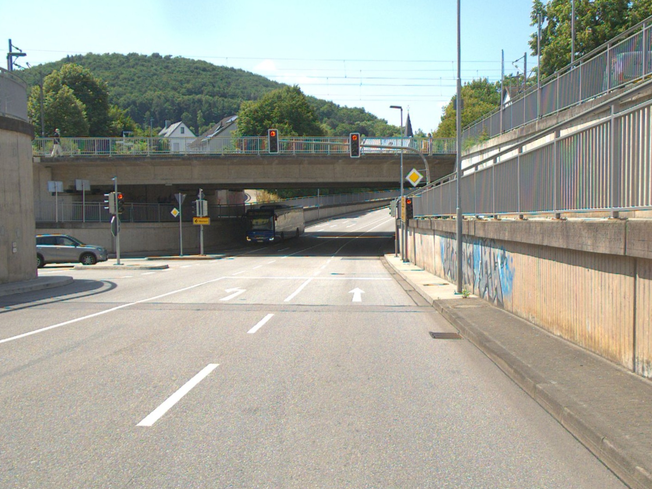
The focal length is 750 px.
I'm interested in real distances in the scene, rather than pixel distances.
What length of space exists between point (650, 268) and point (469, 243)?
1183cm

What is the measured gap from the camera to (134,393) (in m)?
7.53

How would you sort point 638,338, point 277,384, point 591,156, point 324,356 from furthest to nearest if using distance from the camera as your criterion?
point 324,356 → point 591,156 → point 277,384 → point 638,338

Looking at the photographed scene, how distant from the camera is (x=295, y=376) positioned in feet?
27.8

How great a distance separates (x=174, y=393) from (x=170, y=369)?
1.41 metres

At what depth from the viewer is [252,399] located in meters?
7.23

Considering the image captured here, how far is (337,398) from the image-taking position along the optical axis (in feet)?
23.6

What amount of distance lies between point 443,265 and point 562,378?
17477 mm

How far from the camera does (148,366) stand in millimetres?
9072

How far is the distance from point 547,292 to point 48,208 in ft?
152

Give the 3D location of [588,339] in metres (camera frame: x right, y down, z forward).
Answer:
(3.26, 1.13, 9.09)

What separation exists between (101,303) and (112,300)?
824mm

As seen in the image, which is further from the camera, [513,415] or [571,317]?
[571,317]

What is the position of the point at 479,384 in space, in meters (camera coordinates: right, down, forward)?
(1.66, 1.44, 7.98)

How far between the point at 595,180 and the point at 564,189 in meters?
1.39

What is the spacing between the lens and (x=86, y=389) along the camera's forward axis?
7.65 metres

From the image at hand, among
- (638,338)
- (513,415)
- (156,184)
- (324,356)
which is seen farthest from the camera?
(156,184)

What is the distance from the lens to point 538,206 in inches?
470

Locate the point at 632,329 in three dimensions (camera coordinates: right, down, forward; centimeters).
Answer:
(317, 84, 755)

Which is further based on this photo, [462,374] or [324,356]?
[324,356]

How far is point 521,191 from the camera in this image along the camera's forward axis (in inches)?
511

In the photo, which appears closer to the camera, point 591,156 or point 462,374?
point 462,374

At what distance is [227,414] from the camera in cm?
673
